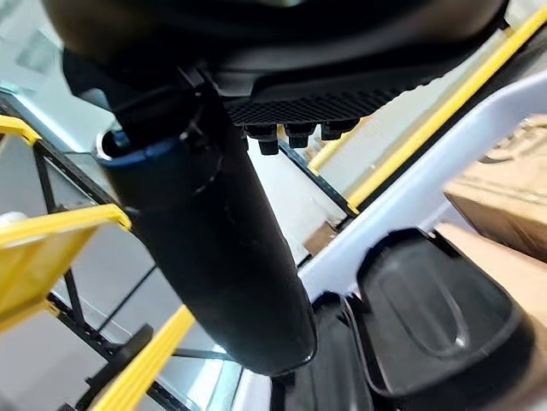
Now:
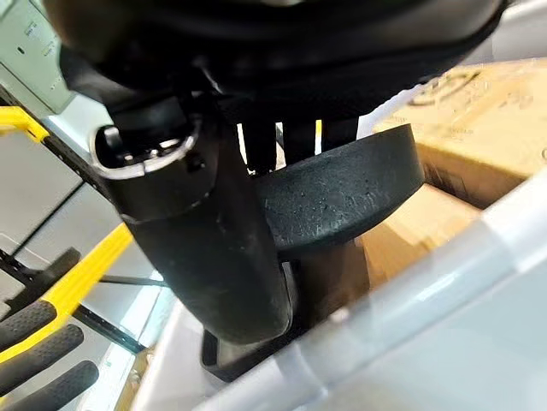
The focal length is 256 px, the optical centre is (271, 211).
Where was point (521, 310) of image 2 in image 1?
out of view
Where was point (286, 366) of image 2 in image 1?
out of view
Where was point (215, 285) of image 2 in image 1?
on the gripper
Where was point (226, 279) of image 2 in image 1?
on the gripper
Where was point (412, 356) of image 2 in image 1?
out of view
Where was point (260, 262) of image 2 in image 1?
on the gripper
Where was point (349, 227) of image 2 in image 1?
moved
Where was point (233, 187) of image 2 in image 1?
on the gripper
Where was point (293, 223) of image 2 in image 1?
moved
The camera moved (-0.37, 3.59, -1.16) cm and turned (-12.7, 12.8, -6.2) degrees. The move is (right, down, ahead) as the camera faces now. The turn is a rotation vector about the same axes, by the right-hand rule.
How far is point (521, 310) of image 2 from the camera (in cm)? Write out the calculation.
Same point in image 1: out of view, so can't triangulate
Depth ≈ 13.2 cm
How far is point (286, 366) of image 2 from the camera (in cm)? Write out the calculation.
Same point in image 1: out of view, so can't triangulate
Depth ≈ 13.2 cm
